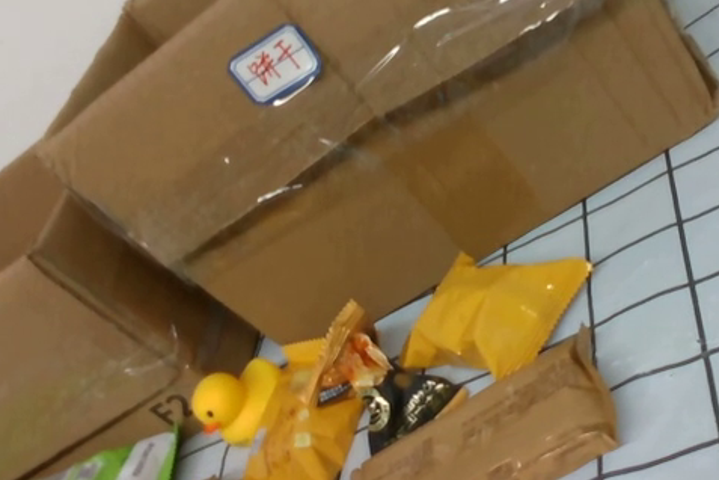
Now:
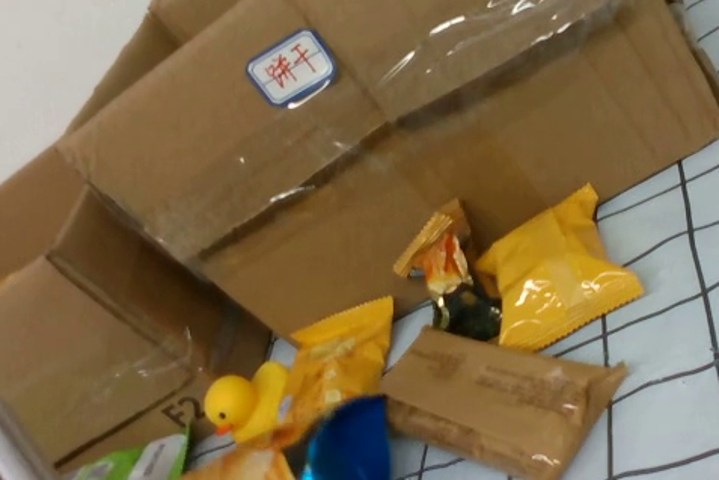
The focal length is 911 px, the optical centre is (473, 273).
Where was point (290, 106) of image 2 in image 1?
[274, 104]
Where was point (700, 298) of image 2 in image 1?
[686, 288]
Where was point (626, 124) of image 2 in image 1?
[613, 114]
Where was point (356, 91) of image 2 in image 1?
[341, 87]
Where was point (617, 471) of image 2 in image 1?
[606, 469]
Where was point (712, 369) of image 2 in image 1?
[699, 361]
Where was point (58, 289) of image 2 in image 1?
[42, 290]
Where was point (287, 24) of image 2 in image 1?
[269, 20]
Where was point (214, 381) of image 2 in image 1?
[202, 379]
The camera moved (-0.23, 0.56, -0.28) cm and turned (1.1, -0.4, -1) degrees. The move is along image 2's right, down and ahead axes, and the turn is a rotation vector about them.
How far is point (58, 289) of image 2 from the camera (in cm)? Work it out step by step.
Same point in image 1: (42, 290)
Lens distortion: small
Corrected for the turn = (42, 290) rotated by (-1.1, 0.4, 1) degrees = (49, 300)
Parallax in y = 300 - 289 = 11 px
Pixels from centre = 300 - 273 = 27 px
Depth = (focal length * move down - pixels from centre * move ahead) / parallax = (911 * 0.56 - 27 * (-0.28)) / 11 = (510.16 - (-7.56)) / 11 = 517.72 / 11 = 47.1 cm
